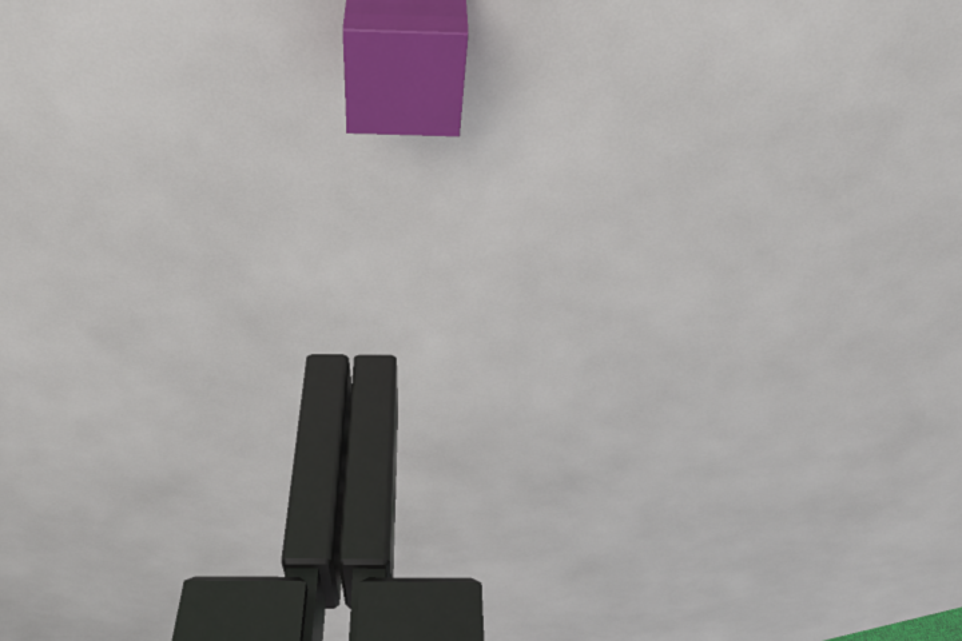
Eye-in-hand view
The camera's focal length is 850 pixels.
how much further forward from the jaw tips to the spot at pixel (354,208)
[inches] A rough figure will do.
5in
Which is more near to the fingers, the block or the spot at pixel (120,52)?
the block
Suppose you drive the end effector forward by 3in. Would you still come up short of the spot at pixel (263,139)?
yes
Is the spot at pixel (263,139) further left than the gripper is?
yes
